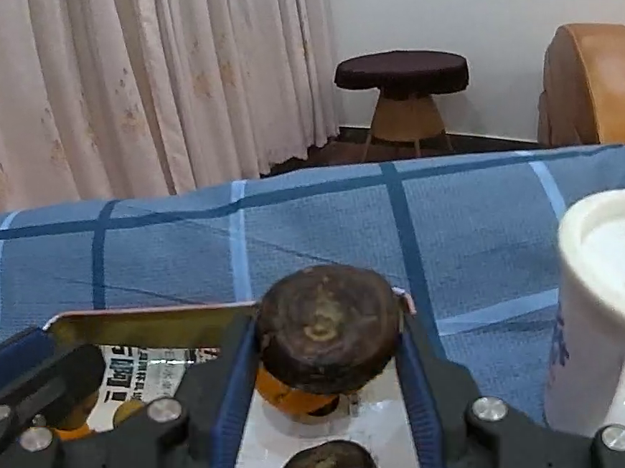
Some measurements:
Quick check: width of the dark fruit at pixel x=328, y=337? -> Just about 3.5 cm.
